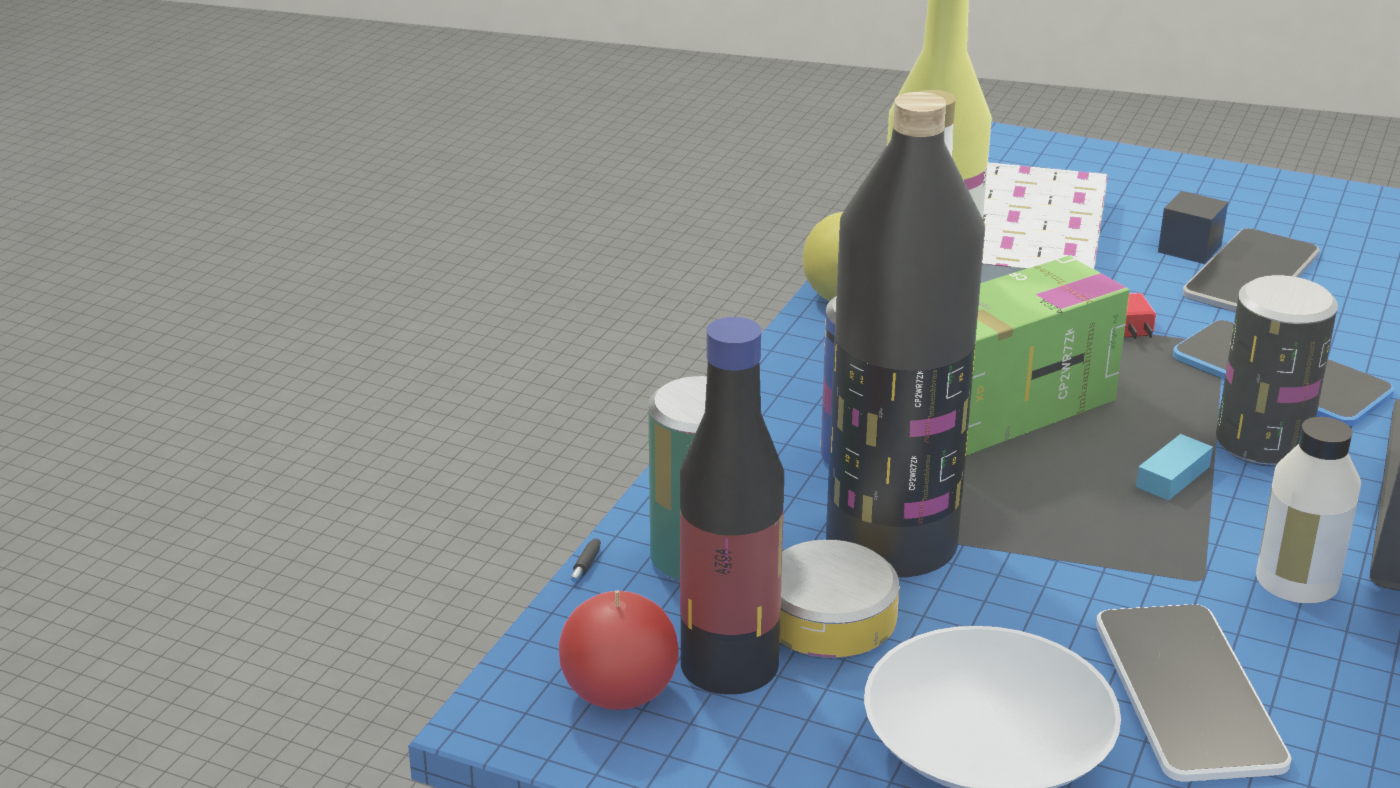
> Distance of the block at x=1174, y=467 relative to the can at x=1274, y=367?
0.10 m
> I need to know: is the plug at x=586, y=559 over 2.7 m from the camera? Reply YES or NO.
NO
> Checking: how far is the can at x=1274, y=367 from my camera right now?
1.32 m
> Estimate depth: the block at x=1174, y=467.
1.33 m
